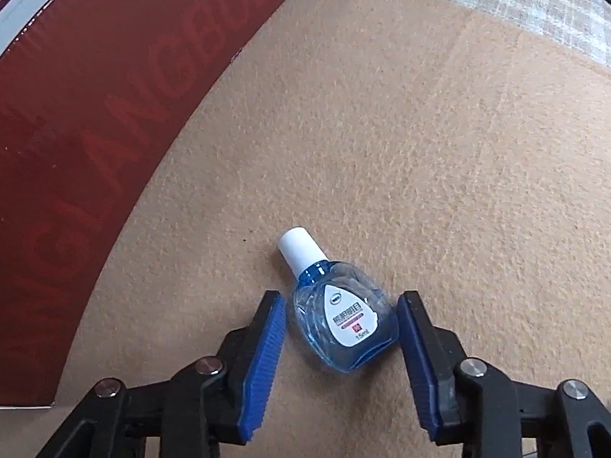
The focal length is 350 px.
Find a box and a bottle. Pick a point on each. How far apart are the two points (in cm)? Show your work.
Box: at (47, 125), depth ~ 9.4 cm
Bottle: at (343, 314), depth ~ 11.2 cm
Difference in the image plane ~ 12.9 cm
Depth difference = 11.2 - 9.4 = 1.8 cm
Distance = sqrt(difference in the image plane**2 + depth difference**2) = sqrt(12.9**2 + 1.8**2) = 13.0 cm
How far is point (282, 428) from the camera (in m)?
0.114
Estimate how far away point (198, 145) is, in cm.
16.6
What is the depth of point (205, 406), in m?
0.064
